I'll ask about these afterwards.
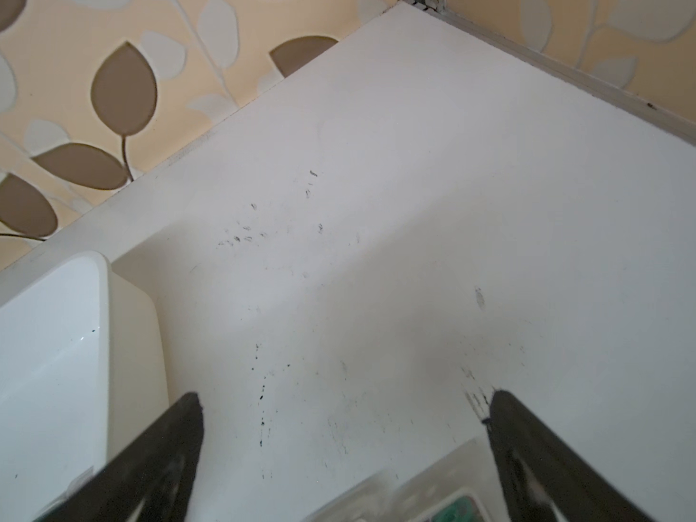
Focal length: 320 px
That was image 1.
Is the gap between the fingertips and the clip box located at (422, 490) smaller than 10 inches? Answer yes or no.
Yes.
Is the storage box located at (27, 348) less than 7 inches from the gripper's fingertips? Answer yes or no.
No.
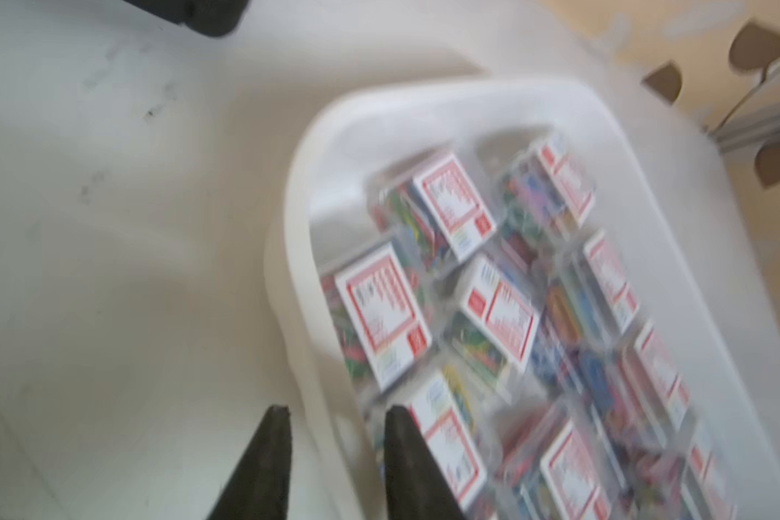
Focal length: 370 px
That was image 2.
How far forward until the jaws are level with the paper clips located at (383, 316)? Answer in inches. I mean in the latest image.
1.8
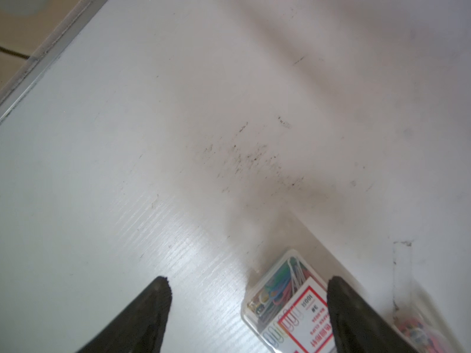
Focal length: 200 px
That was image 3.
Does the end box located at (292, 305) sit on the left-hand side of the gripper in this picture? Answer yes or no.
No.
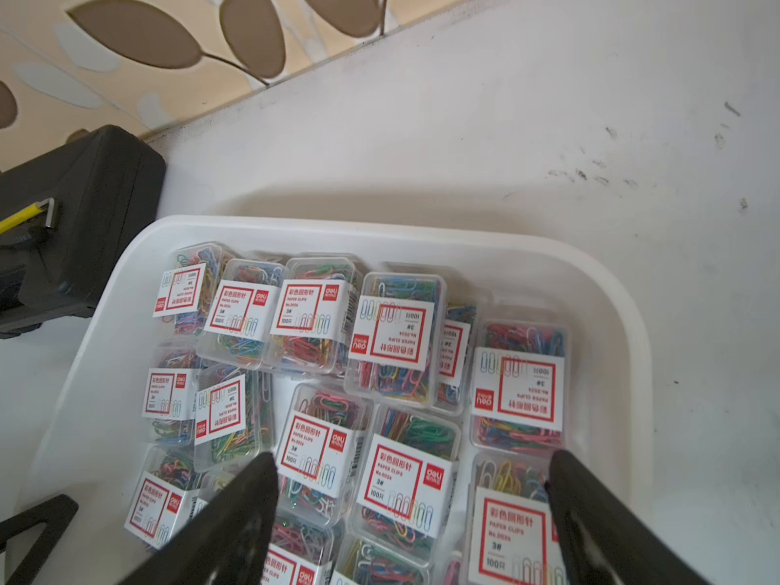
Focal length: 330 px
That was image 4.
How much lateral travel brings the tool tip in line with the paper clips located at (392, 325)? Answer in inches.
0.5 to the left
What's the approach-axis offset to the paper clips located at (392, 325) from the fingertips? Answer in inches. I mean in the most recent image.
4.3
